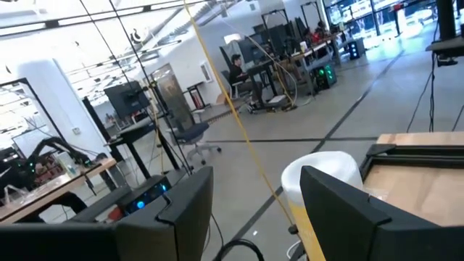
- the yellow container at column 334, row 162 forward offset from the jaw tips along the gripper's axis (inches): 7.7
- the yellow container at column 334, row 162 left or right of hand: right
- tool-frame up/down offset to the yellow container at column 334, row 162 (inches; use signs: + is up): -3.8
